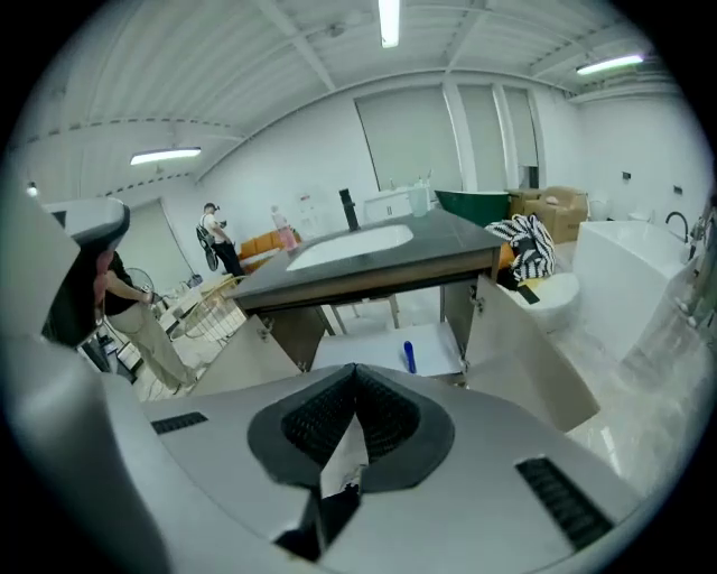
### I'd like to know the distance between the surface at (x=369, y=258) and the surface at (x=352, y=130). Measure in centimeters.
~314.0 centimeters

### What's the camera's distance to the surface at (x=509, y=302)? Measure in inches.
~10.6 inches

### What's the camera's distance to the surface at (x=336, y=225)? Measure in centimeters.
~321.4 centimeters

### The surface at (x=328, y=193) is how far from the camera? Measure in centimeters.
~288.4 centimeters

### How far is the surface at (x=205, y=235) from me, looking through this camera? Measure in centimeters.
~230.2 centimeters

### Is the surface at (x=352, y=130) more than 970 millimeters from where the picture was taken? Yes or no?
yes

